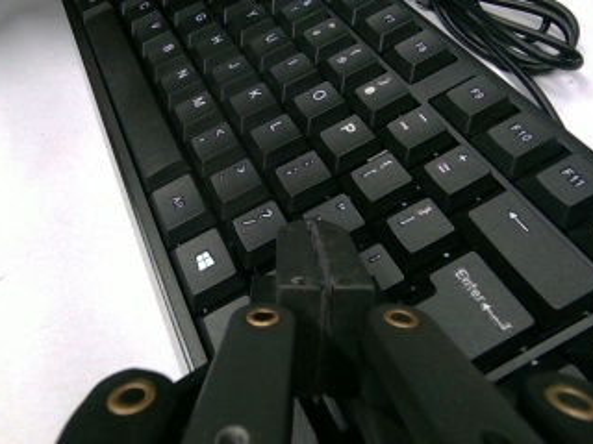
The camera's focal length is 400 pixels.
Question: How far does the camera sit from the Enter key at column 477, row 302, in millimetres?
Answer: Close to 101mm.

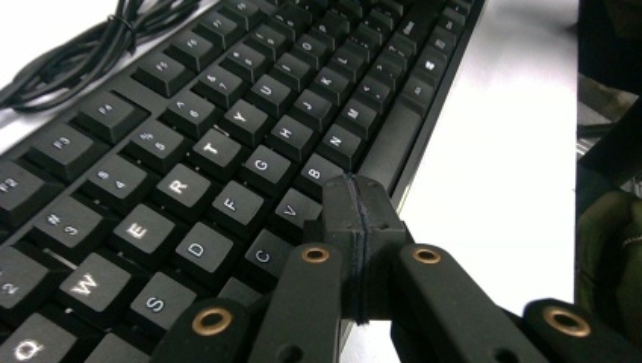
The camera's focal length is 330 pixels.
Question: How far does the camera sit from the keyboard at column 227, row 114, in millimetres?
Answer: Close to 132mm.

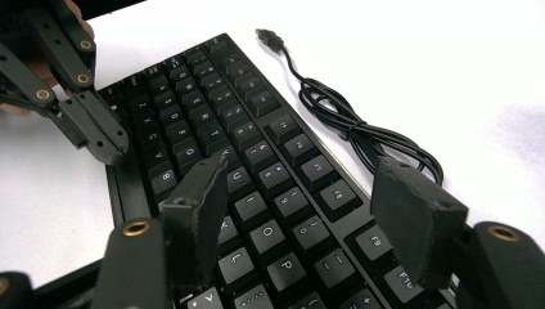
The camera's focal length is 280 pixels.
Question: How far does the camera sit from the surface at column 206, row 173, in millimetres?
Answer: Close to 86mm.

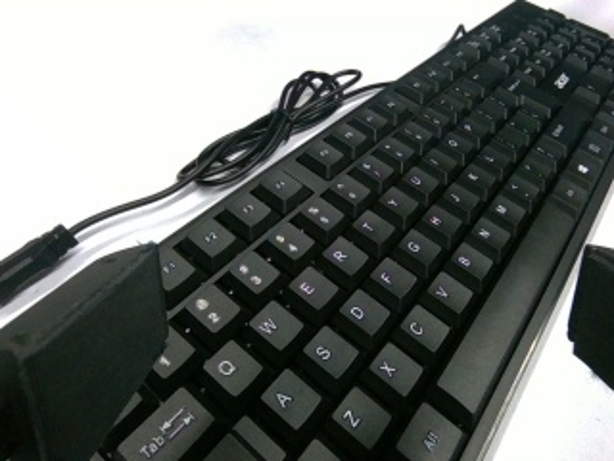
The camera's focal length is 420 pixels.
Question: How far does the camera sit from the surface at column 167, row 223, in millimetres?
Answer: Close to 186mm.

